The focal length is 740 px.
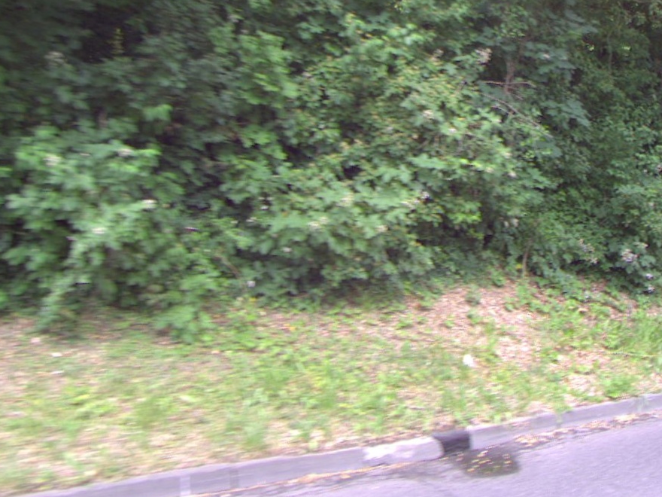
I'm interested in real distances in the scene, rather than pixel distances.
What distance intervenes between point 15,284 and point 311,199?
273 cm

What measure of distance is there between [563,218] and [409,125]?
349 cm

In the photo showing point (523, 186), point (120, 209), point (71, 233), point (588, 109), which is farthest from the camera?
point (588, 109)

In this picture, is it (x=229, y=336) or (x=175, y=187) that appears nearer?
(x=229, y=336)

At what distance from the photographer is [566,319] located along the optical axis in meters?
8.62

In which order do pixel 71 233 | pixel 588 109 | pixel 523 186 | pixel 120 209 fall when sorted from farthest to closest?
pixel 588 109 → pixel 523 186 → pixel 71 233 → pixel 120 209

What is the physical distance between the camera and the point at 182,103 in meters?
6.64

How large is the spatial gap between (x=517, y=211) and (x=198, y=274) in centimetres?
404

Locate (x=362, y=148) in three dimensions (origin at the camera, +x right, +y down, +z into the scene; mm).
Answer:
(328, -1037, 8014)

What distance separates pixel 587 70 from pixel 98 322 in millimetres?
7785

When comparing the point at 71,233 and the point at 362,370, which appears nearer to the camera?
the point at 71,233

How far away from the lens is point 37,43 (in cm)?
576

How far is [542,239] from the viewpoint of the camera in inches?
386

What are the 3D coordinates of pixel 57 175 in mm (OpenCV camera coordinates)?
(-1925, -494, 5136)

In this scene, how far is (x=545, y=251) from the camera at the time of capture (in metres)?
9.57

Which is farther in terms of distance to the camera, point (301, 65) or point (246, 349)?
point (301, 65)

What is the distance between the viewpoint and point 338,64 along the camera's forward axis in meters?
7.52

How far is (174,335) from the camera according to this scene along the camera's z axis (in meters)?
6.06

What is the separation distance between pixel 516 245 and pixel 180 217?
4.85m

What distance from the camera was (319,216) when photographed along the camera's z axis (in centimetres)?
677

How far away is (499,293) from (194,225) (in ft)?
12.6

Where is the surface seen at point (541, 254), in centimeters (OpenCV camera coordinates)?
(274, 7, 977)

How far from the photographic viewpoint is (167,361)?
5689 millimetres
